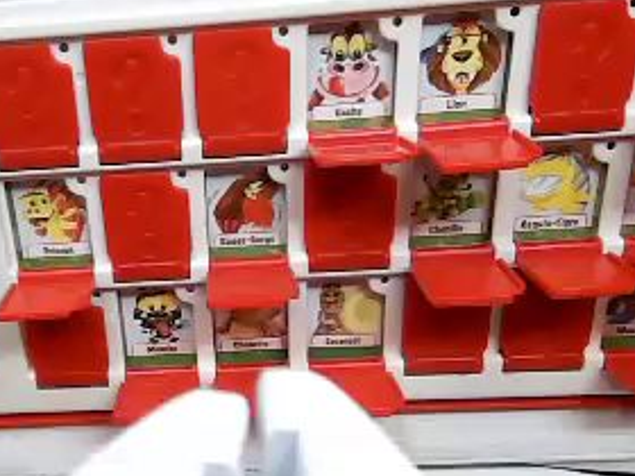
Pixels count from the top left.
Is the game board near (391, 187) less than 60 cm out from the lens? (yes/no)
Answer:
Yes.
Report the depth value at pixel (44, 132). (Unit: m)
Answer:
0.233 m.
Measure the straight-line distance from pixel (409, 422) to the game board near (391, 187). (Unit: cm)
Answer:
8.8 cm.
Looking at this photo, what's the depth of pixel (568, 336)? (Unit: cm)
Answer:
27.7 cm.
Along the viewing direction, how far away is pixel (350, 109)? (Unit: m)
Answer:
0.250 m.
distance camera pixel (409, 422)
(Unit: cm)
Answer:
28.4 cm.
